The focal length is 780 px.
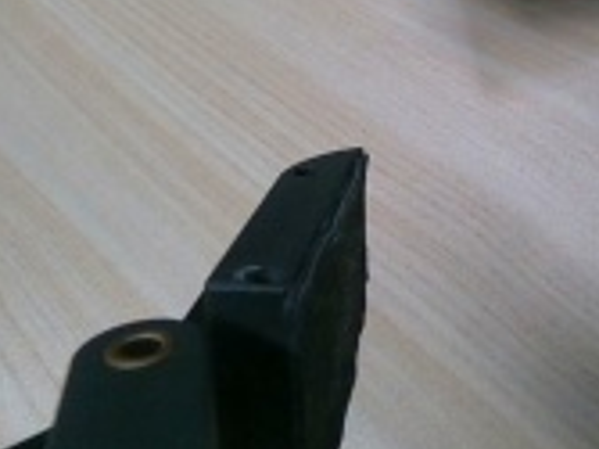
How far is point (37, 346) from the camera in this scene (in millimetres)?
176

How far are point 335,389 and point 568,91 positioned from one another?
0.303 ft

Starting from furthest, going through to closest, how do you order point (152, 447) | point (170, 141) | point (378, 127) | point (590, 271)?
point (170, 141) > point (378, 127) > point (590, 271) > point (152, 447)

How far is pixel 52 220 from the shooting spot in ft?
0.623

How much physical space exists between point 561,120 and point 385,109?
0.125 ft

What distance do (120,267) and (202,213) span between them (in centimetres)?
2.0

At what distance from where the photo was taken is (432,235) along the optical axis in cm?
15.1

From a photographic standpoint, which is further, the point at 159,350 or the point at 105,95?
the point at 105,95

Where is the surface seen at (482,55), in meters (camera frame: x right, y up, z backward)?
(0.039, 0.036, -0.163)

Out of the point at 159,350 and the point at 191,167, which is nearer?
the point at 159,350

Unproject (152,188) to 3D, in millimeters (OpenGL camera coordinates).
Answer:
(-31, 8, -183)

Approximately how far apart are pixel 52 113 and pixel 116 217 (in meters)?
0.039

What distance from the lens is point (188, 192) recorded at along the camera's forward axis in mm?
178

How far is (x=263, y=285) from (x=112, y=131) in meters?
0.131

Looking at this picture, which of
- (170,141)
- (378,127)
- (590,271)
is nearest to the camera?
(590,271)

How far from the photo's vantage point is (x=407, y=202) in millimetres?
156

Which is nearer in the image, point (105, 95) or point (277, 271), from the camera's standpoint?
point (277, 271)

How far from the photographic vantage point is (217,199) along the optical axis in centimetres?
17.5

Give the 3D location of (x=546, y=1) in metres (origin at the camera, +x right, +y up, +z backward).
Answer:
(0.054, 0.049, -0.162)

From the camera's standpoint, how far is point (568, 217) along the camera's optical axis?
14.1cm

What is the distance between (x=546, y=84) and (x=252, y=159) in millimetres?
66

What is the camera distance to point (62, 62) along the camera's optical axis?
21.2cm

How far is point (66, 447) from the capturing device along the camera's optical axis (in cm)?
6.3
